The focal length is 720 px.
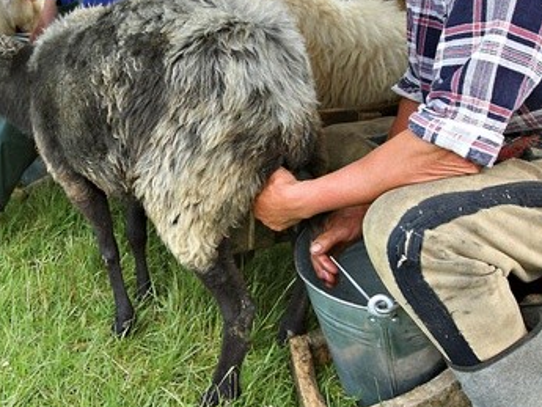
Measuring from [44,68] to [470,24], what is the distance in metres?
1.86

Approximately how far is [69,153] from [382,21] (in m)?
1.93

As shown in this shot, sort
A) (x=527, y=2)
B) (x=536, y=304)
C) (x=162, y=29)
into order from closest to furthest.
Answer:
(x=527, y=2)
(x=536, y=304)
(x=162, y=29)

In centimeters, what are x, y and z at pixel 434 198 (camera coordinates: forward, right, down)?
(198, 42, -1)

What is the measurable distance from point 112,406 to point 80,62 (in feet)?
4.30

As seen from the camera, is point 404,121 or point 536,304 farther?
point 404,121

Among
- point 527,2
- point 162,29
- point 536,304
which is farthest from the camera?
point 162,29

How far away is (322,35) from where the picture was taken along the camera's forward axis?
3.82m

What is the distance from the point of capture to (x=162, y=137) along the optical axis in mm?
2494

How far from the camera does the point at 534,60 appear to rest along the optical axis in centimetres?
182

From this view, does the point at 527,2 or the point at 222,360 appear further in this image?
the point at 222,360

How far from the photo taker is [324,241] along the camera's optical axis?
98.3 inches

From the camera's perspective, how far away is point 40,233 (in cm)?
389

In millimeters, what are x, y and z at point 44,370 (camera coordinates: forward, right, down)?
(2719, -872, 645)

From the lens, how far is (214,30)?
2.47m

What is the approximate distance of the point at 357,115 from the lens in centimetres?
355

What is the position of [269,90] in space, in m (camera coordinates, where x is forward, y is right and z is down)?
(2.43, -0.01, -0.38)

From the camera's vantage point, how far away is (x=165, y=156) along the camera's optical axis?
249cm

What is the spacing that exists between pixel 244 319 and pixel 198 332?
0.40 metres

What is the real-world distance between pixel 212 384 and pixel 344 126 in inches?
50.0

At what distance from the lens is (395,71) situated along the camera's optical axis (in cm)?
395

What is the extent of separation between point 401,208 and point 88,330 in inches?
64.0

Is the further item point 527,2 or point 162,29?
point 162,29
